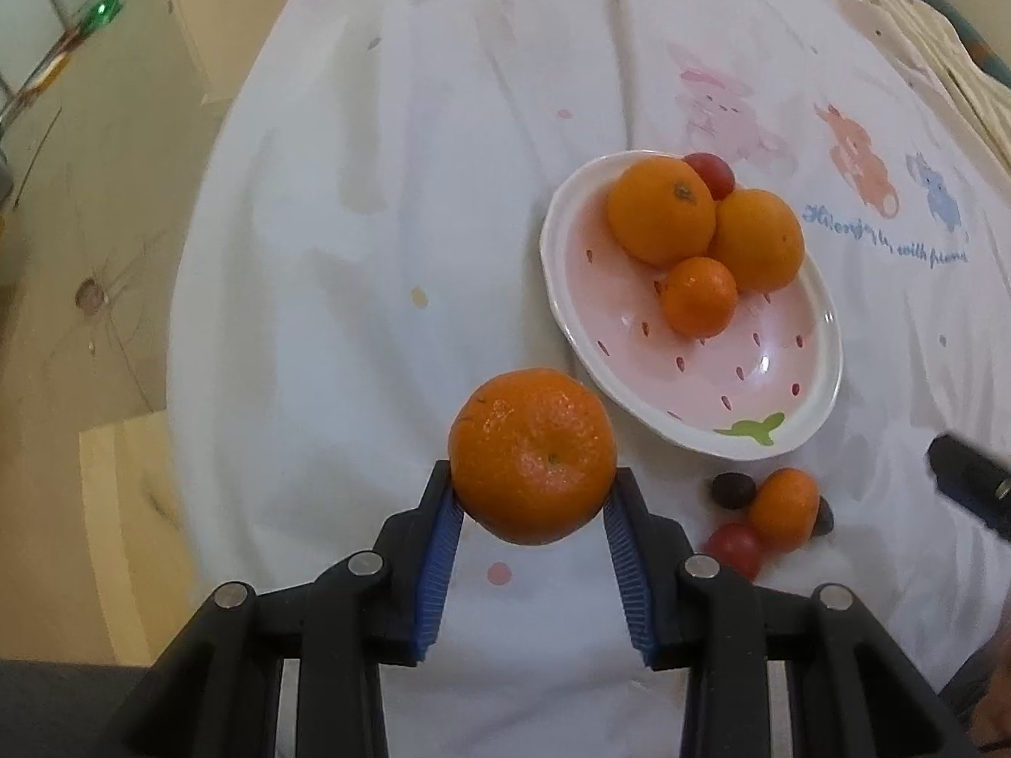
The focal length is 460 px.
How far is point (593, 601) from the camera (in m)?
0.18
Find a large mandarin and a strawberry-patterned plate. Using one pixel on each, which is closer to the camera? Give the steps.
Large mandarin: at (533, 455), depth ≈ 10.0 cm
Strawberry-patterned plate: at (792, 432), depth ≈ 21.3 cm
Compare the depths: 10.0 < 21.3
Closer: large mandarin
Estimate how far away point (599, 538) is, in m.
0.20
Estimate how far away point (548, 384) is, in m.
0.11
